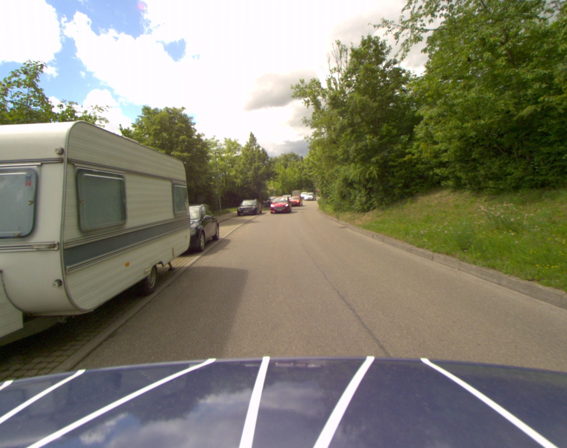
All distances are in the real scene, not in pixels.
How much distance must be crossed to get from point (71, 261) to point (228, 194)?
139 ft

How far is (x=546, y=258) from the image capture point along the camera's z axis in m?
5.12

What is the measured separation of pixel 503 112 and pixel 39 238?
931 cm

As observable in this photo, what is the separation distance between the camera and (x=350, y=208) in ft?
65.0

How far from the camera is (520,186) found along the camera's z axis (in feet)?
29.1

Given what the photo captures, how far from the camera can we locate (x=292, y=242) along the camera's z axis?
11.9 meters

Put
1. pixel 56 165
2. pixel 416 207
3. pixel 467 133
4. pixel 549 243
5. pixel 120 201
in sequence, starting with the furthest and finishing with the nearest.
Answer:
1. pixel 416 207
2. pixel 467 133
3. pixel 549 243
4. pixel 120 201
5. pixel 56 165

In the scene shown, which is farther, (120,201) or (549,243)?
(549,243)

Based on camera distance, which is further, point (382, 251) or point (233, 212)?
point (233, 212)

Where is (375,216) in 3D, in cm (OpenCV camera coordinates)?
(435, -39, 1500)

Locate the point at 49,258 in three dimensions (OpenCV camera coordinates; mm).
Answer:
(-2104, 310, 2682)

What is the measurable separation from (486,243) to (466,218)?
9.65 feet

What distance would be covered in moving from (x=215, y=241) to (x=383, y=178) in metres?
8.72

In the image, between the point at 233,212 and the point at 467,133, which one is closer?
the point at 467,133

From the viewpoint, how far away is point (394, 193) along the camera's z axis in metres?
14.7

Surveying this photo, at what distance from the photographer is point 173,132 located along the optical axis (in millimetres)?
21155

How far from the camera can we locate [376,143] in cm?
1358

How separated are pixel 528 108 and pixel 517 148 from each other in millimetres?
1319

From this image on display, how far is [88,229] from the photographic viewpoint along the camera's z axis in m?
3.35

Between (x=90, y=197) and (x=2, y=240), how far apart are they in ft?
2.92

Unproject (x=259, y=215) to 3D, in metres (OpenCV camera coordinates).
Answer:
(-2.21, -0.81, 27.81)

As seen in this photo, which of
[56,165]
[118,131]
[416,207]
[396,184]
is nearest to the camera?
[56,165]

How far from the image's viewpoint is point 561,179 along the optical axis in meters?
8.04
